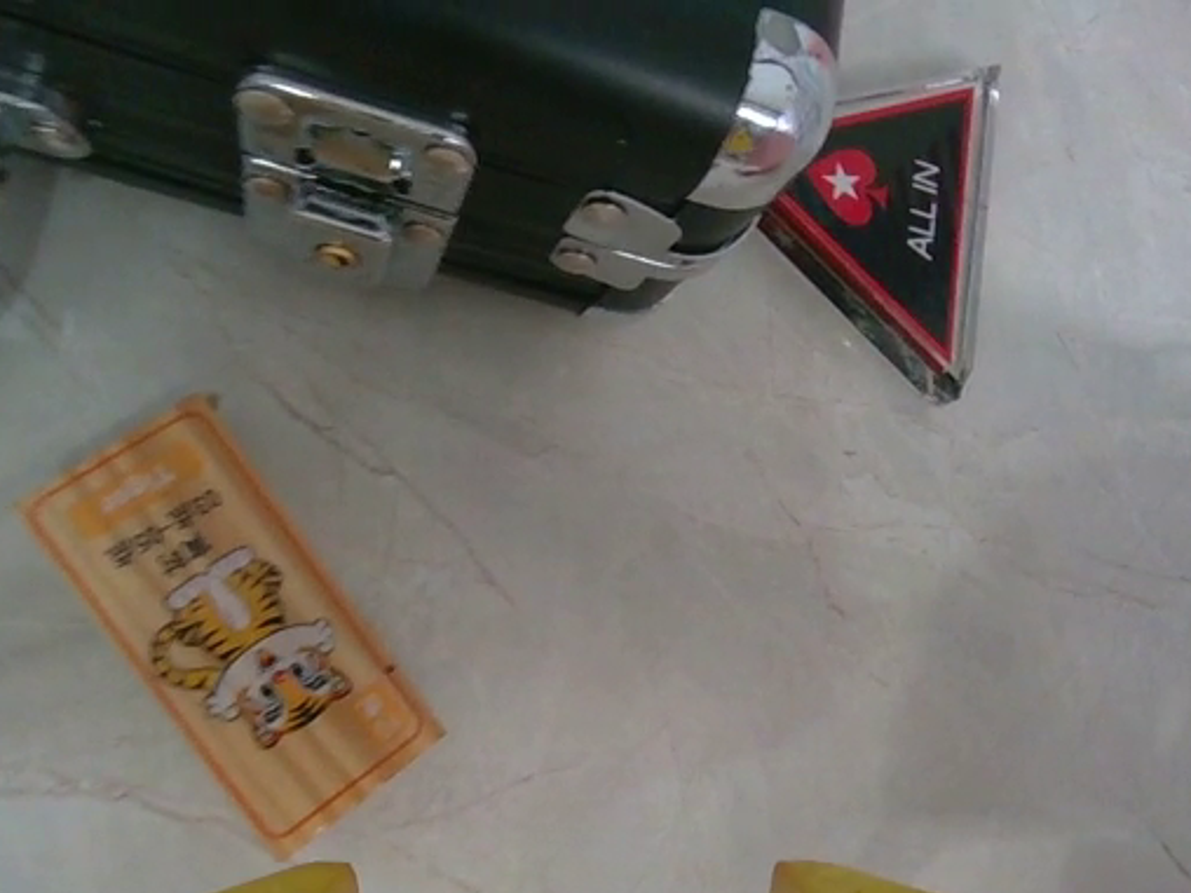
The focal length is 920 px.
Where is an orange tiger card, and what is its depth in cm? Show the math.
Pixel: (165, 528)
Endpoints: (107, 448), (359, 799)
Size in the image = √((359 - 107)² + (799 - 448)²) = 432 px
True size ≈ 5.9 cm
Distance = focal length × true size / size in the image = 920 × 5.9 / 432 = 12.6 cm
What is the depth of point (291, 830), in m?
0.13
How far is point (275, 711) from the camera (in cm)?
12.6
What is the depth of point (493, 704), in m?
0.15
